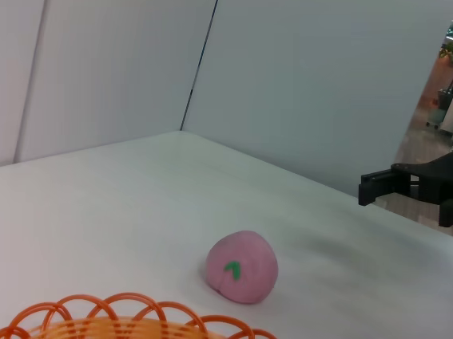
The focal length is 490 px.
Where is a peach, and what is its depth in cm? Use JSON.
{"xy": [242, 266], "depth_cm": 40.9}
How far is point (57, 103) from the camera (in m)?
0.589
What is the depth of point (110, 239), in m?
0.458
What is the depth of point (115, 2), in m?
0.618
